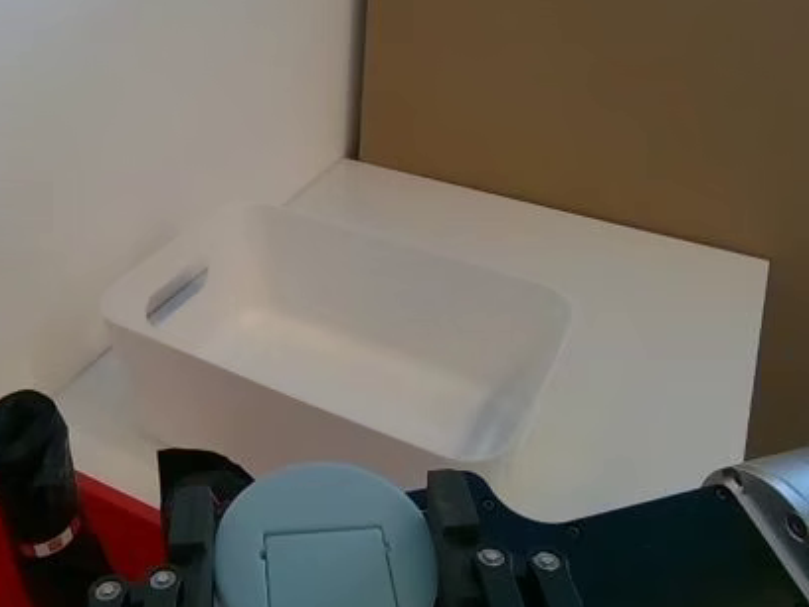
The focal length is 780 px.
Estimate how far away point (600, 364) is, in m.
0.667
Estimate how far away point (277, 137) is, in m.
0.847
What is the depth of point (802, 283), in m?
0.793
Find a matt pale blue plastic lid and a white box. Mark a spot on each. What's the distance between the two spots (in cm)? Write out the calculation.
Matt pale blue plastic lid: at (323, 546), depth ~ 17.2 cm
White box: at (283, 335), depth ~ 69.1 cm
Difference in the image plane ~ 1.5 cm
Depth difference = 69.1 - 17.2 = 51.9 cm
Total distance = sqrt(difference in the image plane**2 + depth difference**2) = sqrt(1.5**2 + 51.9**2) = 51.9 cm
